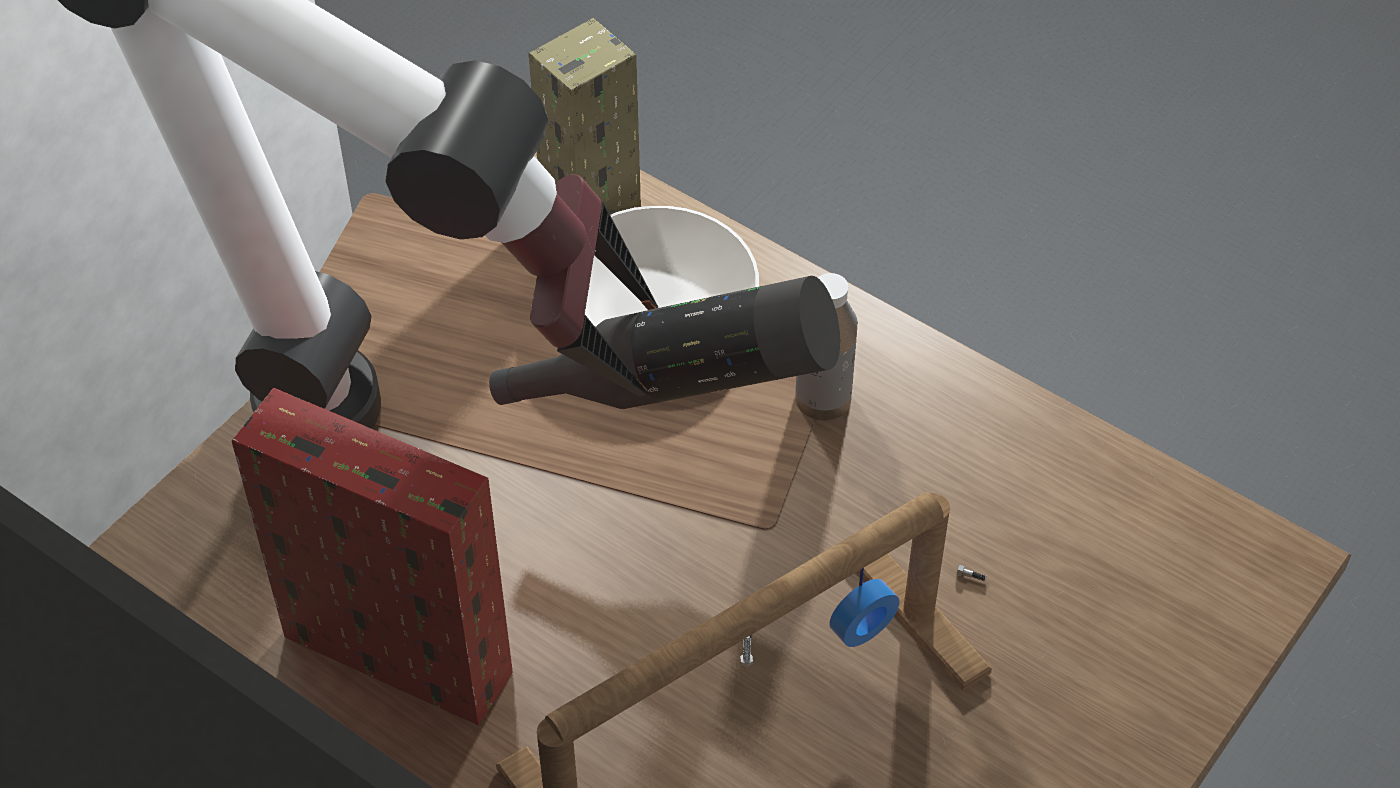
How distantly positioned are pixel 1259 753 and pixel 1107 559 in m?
0.928

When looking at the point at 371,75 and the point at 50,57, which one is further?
the point at 50,57

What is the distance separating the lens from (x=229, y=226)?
184.2cm

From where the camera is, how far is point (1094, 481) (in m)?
2.021

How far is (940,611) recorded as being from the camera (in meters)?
1.923

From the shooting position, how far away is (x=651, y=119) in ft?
11.372

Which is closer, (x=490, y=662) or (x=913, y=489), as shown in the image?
(x=490, y=662)

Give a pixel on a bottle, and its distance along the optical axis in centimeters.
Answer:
[696, 348], 178.5 centimeters

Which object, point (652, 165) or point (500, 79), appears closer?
point (500, 79)

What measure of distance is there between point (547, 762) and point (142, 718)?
0.310 meters

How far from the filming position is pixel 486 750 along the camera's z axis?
185.1cm

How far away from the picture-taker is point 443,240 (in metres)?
2.199

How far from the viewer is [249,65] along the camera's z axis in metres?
1.640

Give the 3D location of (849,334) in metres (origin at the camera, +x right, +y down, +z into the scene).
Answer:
(0.131, -0.052, 1.979)

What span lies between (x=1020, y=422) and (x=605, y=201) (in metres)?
0.454

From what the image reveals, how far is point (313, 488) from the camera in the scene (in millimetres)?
1694

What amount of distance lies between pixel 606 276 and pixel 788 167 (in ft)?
4.214

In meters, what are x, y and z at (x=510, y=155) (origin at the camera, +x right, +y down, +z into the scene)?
(-0.135, -0.170, 1.607)
